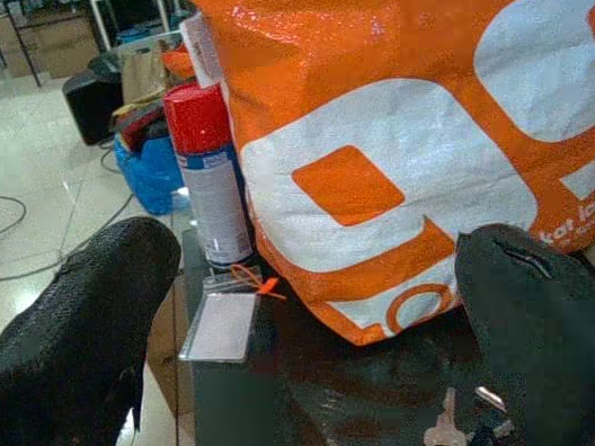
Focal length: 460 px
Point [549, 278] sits 7.7 centimeters from the camera.
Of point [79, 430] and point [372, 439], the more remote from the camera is point [372, 439].
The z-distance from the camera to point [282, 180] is 31.9 centimeters.
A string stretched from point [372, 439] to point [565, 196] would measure 23.1 centimeters.
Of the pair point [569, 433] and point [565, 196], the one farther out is point [565, 196].
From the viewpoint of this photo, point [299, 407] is 36.4 centimeters away.
